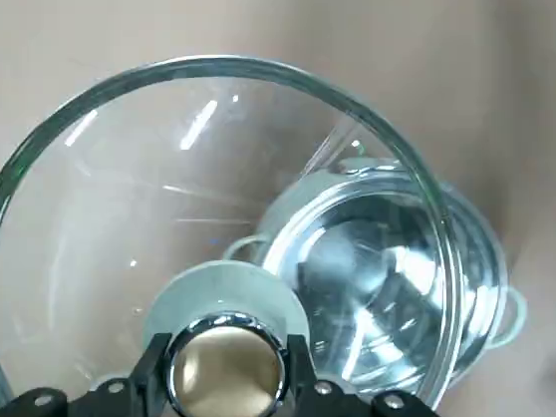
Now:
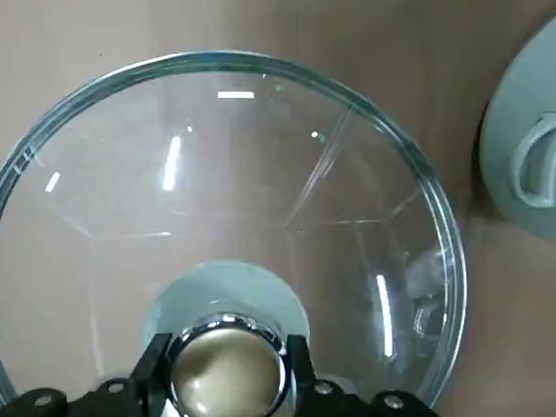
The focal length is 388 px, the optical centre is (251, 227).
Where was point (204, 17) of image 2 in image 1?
[59, 87]
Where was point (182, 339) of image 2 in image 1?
moved
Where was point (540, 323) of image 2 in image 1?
out of view
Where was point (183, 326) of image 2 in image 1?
moved
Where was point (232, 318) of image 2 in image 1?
moved
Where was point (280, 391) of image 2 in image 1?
moved
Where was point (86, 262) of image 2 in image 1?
out of view
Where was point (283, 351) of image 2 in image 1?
moved
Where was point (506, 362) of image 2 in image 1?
out of view
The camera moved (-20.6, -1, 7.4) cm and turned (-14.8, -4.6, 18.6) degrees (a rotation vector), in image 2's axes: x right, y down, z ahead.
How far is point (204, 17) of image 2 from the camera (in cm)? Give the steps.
In image 1: (59, 87)
Lens distortion: small
Without the rotation = (59, 87) rotated by (14.8, 4.6, -18.6) degrees = (24, 44)
Shift in x = 24 - 204 = -180 px
Pixels from centre = 24 - 251 = -227 px
Depth = (focal length · move right - pixels from centre · move ahead) / shift = (388 · (-20.6) - (-227) · 7.4) / (-180) = (-7992.8 - (-1679.8)) / (-180) = -6313 / (-180) = 35.1 cm
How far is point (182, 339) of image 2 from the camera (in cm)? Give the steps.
In image 1: it moved, so can't triangulate
Depth ≈ 13.3 cm
